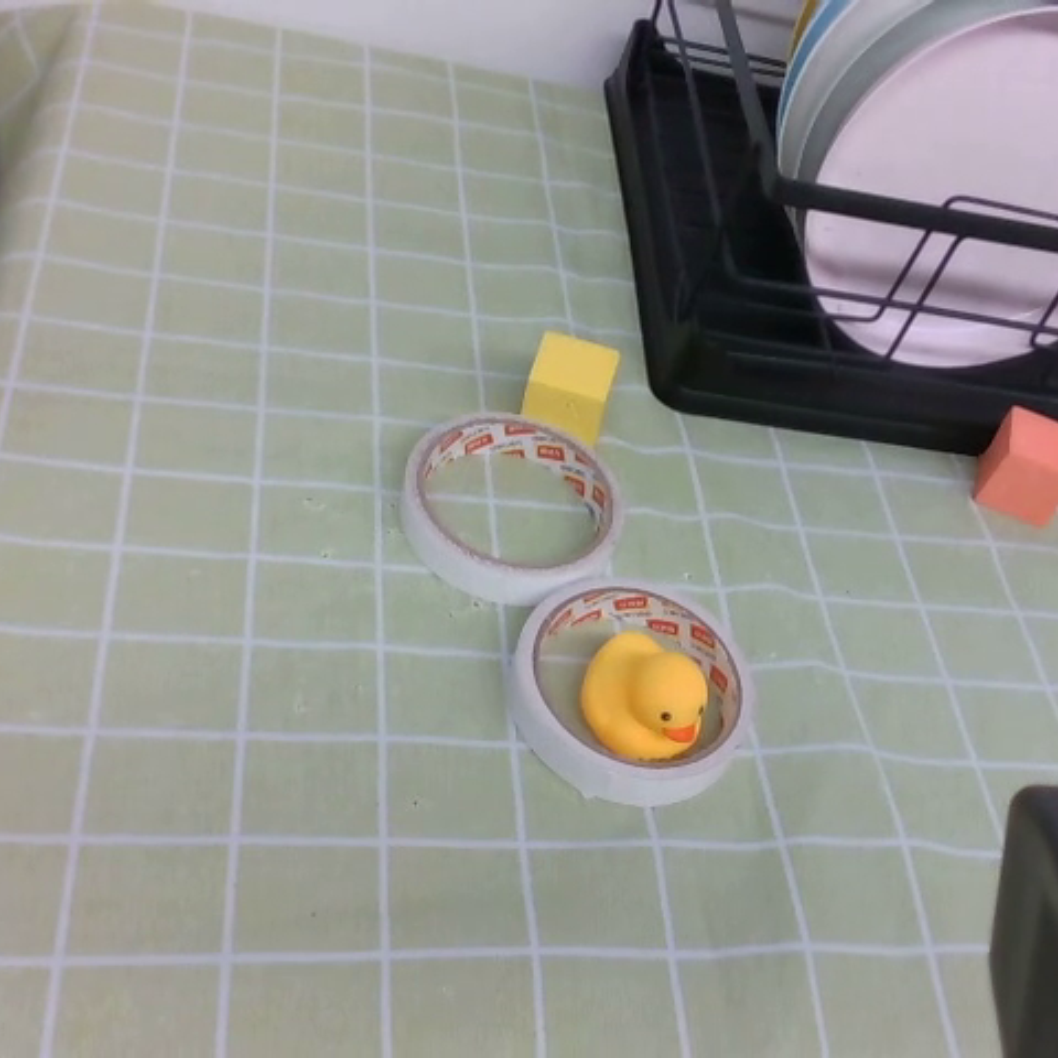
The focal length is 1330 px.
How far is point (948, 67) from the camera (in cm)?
60.3
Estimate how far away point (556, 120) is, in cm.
78.0
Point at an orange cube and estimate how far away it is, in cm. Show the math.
Location: (1028, 472)
Endpoints: (1011, 514), (1050, 420)
Span in the image = sqrt((1050 - 1011)**2 + (514 - 420)**2) = 102 px
Real span ~ 4.8 cm
Distance from the camera = focal length * real span / span in the image = 1330 * 4.8 / 102 = 62.6 cm
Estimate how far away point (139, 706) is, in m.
0.464
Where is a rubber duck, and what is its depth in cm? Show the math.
Location: (640, 693)
Endpoints: (588, 672), (699, 730)
Span in the image = sqrt((699 - 588)**2 + (730 - 672)**2) = 125 px
Real span ~ 4.8 cm
Distance from the camera = focal length * real span / span in the image = 1330 * 4.8 / 125 = 51.1 cm
